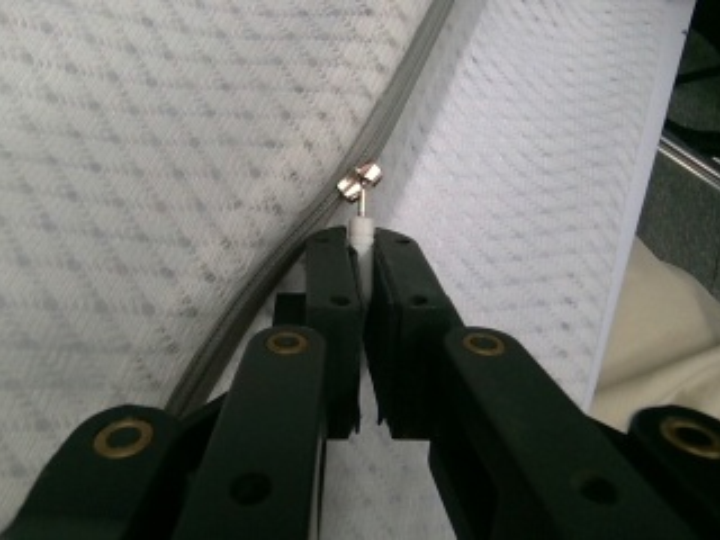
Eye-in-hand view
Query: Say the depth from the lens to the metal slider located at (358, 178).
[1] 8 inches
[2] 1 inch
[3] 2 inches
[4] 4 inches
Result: 4
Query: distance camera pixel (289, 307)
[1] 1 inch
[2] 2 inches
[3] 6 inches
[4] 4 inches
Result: 4
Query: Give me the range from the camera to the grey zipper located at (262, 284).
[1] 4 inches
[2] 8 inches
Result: 1
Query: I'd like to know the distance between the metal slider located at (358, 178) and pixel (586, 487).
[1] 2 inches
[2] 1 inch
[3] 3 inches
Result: 3
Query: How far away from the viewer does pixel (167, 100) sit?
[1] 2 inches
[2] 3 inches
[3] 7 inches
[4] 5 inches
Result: 4
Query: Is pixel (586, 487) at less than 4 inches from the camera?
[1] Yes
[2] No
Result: 1
